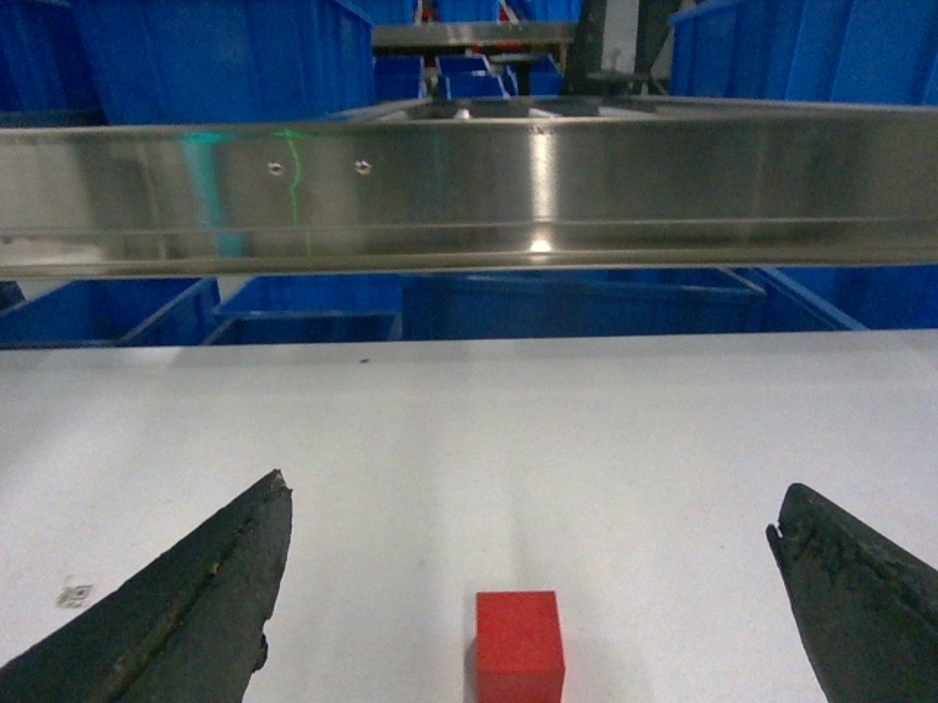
Along the gripper's pointing direction, would the red block lie beyond a 14 centimetres advance?
[a] Yes
[b] No
=> [b]
